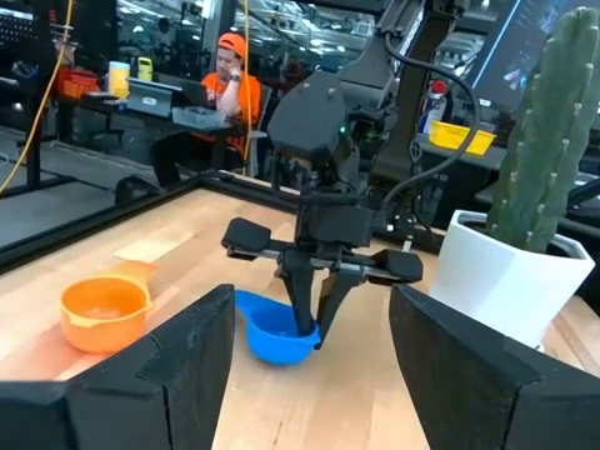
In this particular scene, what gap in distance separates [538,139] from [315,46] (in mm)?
3398

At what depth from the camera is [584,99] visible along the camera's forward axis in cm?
38.0

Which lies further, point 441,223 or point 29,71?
point 29,71

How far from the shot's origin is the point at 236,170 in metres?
2.553

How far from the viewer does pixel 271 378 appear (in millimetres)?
348

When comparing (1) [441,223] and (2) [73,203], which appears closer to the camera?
(1) [441,223]

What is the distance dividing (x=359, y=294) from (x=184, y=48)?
359.3 centimetres

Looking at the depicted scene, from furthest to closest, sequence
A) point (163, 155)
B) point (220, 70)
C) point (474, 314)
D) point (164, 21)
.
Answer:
point (164, 21), point (163, 155), point (220, 70), point (474, 314)

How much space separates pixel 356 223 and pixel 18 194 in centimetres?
300.0

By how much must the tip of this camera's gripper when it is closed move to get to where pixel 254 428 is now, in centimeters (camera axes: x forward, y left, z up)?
(18.4, 3.7, -13.0)

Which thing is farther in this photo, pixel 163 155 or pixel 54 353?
pixel 163 155

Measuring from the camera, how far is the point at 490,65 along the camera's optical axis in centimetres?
100.4

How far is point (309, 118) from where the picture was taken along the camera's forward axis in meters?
0.337

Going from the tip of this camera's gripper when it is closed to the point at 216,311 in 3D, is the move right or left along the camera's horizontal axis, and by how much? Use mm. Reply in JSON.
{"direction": "left", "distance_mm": 20}

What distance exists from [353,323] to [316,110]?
245 mm

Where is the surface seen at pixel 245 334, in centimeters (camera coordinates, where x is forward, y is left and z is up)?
(39.6, 5.4, -10.8)

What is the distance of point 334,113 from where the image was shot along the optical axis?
1.101 feet

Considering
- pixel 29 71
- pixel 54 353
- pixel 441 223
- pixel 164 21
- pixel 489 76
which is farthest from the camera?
pixel 164 21

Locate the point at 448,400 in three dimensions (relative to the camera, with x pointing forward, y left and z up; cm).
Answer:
(7.8, -2.8, -3.3)

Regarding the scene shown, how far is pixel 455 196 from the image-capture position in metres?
1.152

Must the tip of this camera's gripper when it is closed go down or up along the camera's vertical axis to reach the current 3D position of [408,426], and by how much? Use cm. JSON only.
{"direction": "down", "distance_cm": 14.4}

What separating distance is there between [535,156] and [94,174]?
11.484 feet

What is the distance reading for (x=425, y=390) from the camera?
0.087 m

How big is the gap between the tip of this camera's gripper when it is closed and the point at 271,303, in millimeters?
292

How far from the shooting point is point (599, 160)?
331.3 centimetres

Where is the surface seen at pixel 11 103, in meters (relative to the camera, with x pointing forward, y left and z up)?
(2.237, 1.681, 0.712)

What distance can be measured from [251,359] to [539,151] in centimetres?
33.6
